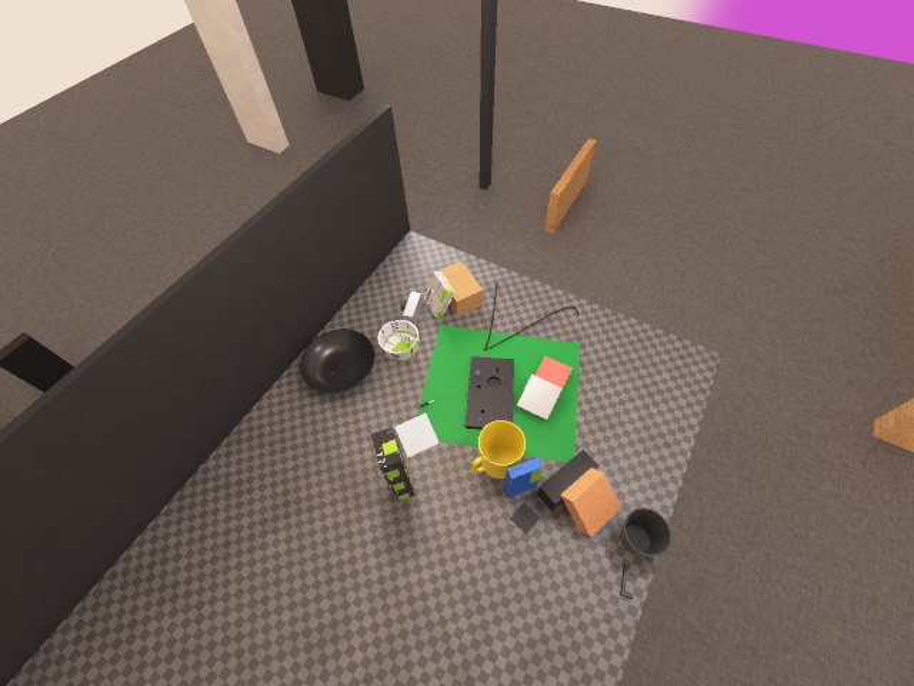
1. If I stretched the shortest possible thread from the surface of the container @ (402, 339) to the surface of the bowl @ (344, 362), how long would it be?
1.6 cm
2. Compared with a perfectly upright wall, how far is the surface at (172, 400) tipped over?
0°
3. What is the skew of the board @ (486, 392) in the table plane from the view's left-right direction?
84°
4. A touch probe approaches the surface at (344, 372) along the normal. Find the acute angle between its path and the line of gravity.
0°
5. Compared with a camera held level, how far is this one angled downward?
56°
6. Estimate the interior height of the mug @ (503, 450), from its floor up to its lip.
11.8 cm
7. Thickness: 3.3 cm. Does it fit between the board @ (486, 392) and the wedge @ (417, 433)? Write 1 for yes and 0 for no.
1
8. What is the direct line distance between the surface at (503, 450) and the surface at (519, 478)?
16.4 cm
